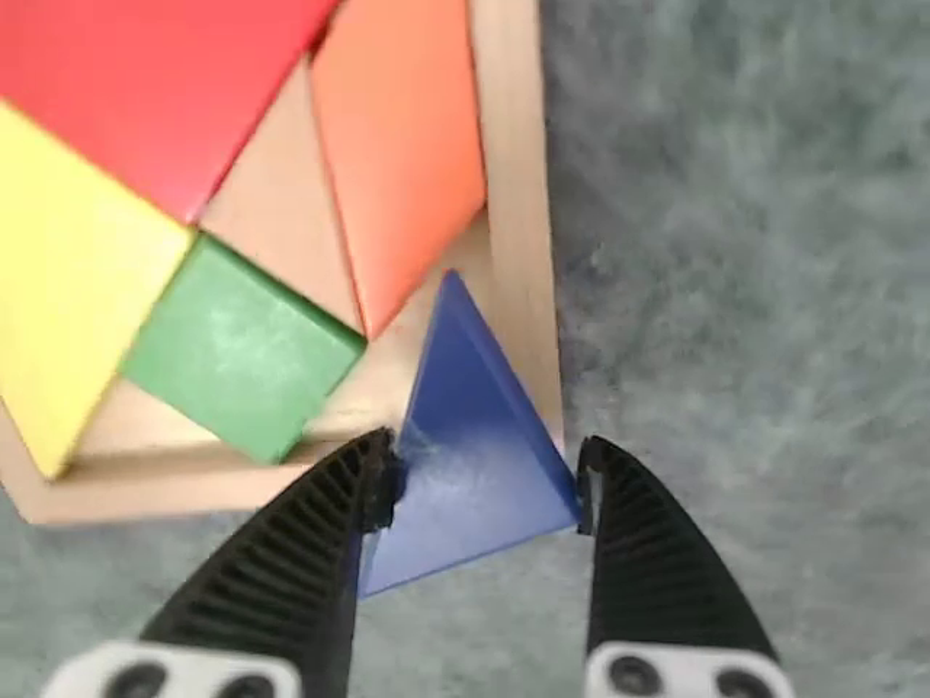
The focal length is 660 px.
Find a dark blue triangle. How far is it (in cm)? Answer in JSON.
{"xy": [468, 452], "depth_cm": 11.9}
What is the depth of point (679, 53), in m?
0.113
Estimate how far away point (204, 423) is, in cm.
14.3
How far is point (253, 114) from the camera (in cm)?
11.1
